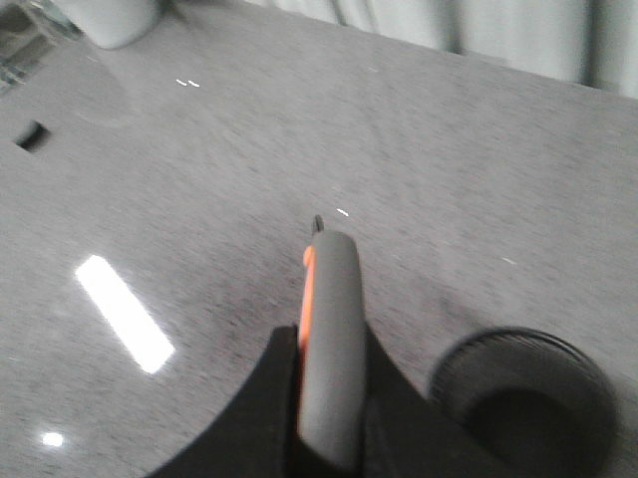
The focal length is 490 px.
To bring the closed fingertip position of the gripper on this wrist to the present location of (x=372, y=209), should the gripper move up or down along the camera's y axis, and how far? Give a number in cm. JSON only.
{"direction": "up", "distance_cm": 5.0}

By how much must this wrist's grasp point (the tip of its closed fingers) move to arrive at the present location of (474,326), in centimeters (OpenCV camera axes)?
(11.2, 4.0, 24.6)

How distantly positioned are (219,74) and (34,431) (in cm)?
48.6

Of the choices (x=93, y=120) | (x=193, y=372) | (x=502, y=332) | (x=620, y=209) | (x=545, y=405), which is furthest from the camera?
(x=93, y=120)

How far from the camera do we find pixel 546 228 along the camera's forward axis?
0.389 metres

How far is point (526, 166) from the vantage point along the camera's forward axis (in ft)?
1.408

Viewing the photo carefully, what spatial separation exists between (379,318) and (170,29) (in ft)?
2.212

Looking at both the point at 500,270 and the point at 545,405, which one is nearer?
the point at 545,405

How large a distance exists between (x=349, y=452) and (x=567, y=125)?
1.448ft

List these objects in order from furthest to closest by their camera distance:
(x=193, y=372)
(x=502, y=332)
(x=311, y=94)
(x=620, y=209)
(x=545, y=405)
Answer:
(x=311, y=94) → (x=193, y=372) → (x=620, y=209) → (x=545, y=405) → (x=502, y=332)

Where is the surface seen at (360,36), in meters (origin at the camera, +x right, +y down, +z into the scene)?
(0.048, -0.247, 0.630)

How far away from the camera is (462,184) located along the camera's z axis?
0.441 meters

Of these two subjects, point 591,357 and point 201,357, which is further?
point 201,357

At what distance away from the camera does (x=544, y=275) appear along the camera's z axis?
36.8 cm

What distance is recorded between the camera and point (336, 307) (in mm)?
91

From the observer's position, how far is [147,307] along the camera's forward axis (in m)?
0.481

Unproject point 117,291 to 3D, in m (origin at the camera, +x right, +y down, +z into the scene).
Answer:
(-0.212, 0.065, 0.507)

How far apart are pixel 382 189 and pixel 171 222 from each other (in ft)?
0.778

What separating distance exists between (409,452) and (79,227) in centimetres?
60.9

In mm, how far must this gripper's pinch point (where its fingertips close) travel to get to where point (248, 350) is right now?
313

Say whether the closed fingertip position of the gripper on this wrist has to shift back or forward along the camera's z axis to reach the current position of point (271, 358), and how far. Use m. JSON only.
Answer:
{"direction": "back", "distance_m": 0.023}

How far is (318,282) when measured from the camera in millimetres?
97

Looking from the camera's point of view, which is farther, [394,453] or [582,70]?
[582,70]

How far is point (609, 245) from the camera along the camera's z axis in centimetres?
36.5

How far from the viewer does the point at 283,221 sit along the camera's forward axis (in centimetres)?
48.8

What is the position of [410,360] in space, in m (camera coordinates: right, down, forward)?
(0.065, 0.098, 0.364)

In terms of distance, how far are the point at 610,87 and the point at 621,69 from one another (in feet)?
0.068
